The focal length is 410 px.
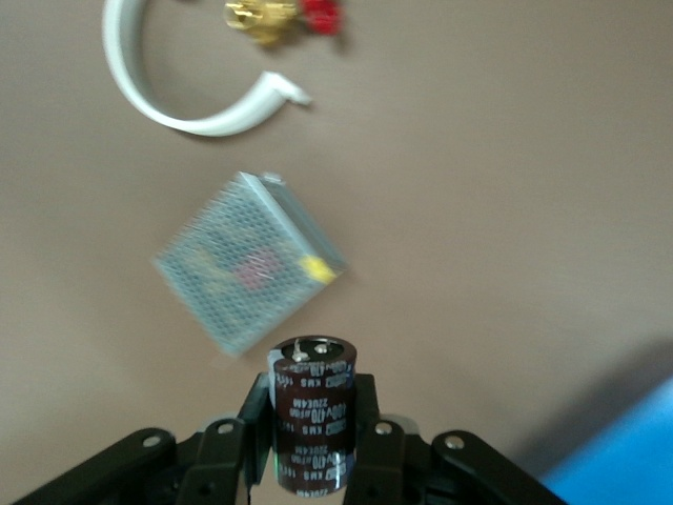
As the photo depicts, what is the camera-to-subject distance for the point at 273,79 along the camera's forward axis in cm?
30.5

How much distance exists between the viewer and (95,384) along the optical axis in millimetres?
401

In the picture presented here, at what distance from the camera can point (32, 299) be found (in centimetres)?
40.6

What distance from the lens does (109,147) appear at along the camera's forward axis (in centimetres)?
36.7

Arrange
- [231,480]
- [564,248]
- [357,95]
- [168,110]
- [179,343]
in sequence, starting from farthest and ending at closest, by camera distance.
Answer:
[179,343] → [168,110] → [357,95] → [564,248] → [231,480]

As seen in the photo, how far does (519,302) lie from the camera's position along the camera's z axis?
0.304m

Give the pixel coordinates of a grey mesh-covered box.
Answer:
[247, 259]

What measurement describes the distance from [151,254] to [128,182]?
68 mm

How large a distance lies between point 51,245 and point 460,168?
0.386 metres

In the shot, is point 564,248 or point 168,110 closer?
point 564,248

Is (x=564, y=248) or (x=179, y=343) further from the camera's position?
(x=179, y=343)

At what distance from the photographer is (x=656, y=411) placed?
0.265 metres

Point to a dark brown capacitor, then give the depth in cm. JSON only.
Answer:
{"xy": [311, 395], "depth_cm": 12.6}

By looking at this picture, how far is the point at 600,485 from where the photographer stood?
303mm

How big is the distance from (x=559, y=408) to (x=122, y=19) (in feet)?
1.534

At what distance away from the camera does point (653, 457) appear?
293mm

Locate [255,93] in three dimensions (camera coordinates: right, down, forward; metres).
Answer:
(-0.065, -0.125, 0.309)

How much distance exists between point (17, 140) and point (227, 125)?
23.2 centimetres

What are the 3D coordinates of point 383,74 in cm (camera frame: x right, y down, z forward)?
(3.3, -13.8, 30.7)
